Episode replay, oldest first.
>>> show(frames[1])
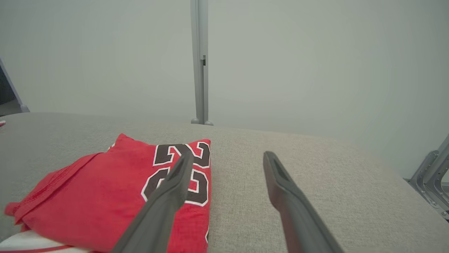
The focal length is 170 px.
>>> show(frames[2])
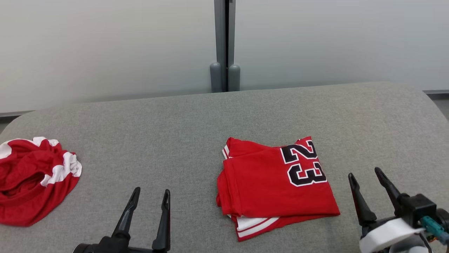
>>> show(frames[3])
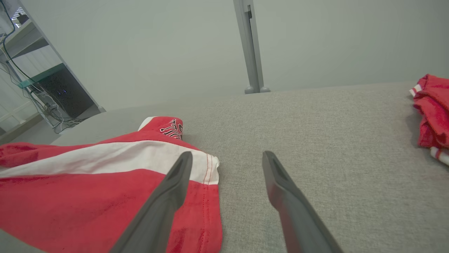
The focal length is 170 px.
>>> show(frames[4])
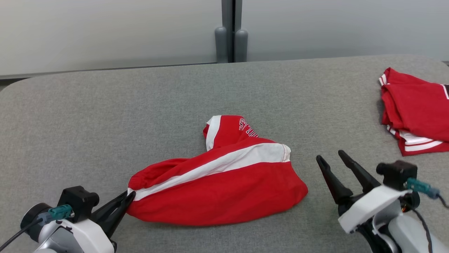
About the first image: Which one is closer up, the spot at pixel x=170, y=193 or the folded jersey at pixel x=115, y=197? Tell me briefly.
It's the spot at pixel x=170, y=193.

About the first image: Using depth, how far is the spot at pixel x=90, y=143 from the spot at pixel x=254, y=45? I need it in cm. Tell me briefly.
It comes to 56.9 centimeters.

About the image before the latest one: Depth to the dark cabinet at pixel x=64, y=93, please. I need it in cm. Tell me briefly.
It's about 171.8 centimeters away.

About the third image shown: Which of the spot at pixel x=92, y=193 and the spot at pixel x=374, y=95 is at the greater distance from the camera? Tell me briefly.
The spot at pixel x=374, y=95, I'd say.

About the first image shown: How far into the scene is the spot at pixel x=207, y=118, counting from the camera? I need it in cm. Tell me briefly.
I'd estimate 78.2 centimeters.

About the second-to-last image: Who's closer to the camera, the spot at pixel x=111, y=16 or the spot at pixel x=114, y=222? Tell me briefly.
That would be the spot at pixel x=114, y=222.

